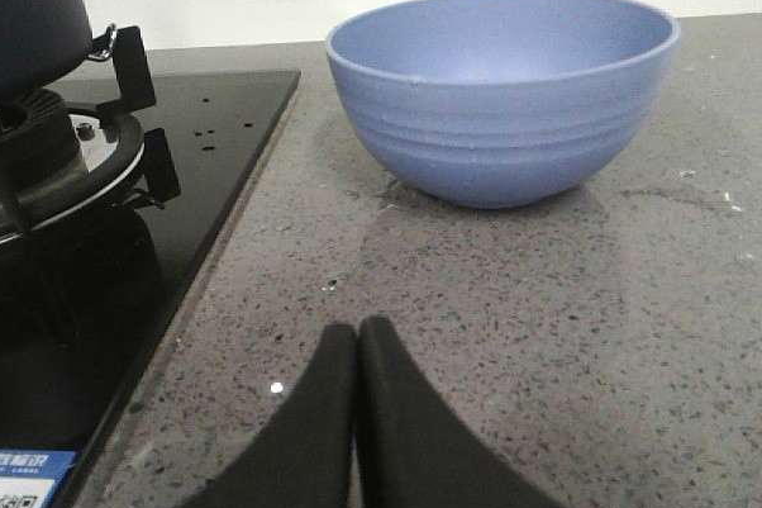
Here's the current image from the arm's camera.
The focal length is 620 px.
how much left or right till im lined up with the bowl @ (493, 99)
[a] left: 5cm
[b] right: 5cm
b
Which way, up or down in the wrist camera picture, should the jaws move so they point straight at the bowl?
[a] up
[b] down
a
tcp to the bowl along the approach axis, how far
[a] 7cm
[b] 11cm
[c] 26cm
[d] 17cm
b
